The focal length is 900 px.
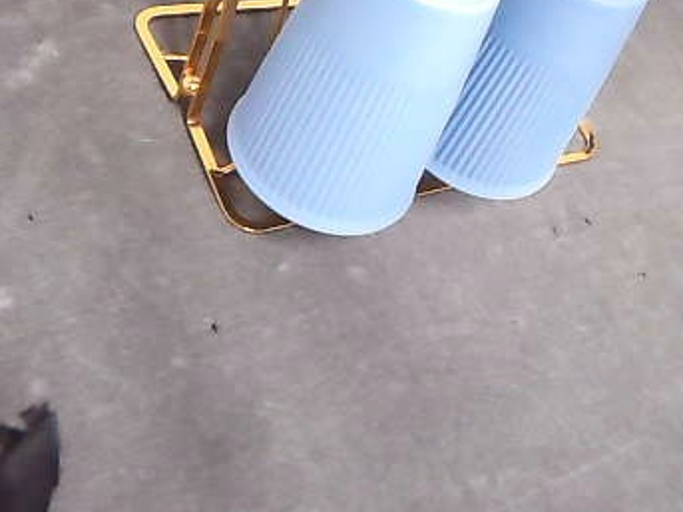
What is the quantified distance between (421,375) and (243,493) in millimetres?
92

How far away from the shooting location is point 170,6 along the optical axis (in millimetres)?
440

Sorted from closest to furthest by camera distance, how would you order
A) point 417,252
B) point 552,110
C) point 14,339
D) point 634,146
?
point 14,339
point 552,110
point 417,252
point 634,146

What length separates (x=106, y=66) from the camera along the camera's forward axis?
1.348 ft

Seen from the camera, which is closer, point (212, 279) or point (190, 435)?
point (190, 435)

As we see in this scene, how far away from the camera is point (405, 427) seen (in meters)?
0.371

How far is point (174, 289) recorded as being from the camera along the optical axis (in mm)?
367

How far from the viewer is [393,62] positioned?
295mm

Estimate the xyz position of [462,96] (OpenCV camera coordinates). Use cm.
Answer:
(4.9, -6.5, 36.2)

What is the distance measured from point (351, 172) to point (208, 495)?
0.415 ft

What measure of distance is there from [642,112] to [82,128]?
327mm

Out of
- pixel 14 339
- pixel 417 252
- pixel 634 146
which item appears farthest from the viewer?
pixel 634 146

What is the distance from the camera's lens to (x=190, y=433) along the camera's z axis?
0.340 metres

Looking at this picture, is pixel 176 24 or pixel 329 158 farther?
pixel 176 24

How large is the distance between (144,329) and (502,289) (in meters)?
0.169

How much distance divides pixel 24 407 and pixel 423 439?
15.2 centimetres

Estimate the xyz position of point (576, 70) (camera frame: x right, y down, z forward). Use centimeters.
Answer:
(9.1, -7.2, 34.2)

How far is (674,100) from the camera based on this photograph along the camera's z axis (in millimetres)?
552

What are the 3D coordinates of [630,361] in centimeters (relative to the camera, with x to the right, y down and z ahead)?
(13.9, 5.1, 43.2)

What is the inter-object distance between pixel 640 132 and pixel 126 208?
0.307m

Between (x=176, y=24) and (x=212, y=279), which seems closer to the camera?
(x=212, y=279)

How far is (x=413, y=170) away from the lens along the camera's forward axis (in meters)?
0.344

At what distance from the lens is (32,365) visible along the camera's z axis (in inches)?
13.10
